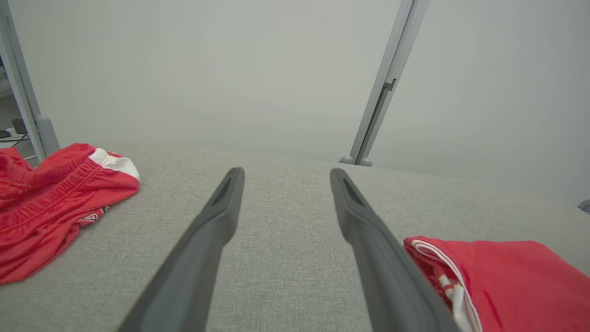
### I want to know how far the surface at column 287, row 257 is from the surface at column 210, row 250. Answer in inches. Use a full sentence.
Going straight from the surface at column 287, row 257 to the surface at column 210, row 250 covers 7.0 in.

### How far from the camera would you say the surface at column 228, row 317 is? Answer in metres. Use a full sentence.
From the viewpoint of this photo, the surface at column 228, row 317 is 0.176 m away.

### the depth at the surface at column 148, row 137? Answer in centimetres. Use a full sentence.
Along the camera's viewing axis, the surface at column 148, row 137 is 70.3 cm out.

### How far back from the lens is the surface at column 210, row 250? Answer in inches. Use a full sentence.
The surface at column 210, row 250 is at a depth of 2.7 in.

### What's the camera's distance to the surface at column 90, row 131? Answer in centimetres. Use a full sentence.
Looking through the camera, the surface at column 90, row 131 is about 68.8 cm away.

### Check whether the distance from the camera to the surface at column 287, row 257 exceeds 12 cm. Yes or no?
Yes.

